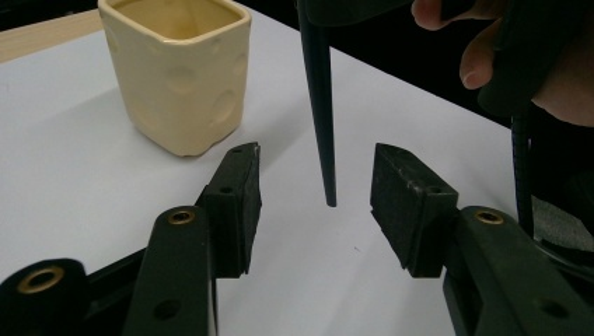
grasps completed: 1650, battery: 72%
Q: The surface at 502,154 is how far from the surface at 143,231, in mm? Answer in JSON.
A: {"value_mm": 384}
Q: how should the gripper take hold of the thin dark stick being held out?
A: line the jaws up on either side of the stick and close them gently, keeping clear of the person's fingers.
Q: Depth of the surface at 391,111 from the viewer, in mm? Answer in JSON.
A: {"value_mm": 370}
Q: What's the z-distance of the surface at 422,242 from the camera, in mm? Answer in JSON.
A: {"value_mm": 82}
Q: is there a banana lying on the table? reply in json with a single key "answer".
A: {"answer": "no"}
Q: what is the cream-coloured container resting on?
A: it's resting on the white tabletop.
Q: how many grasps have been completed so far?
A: 1650 grasps have been completed so far.
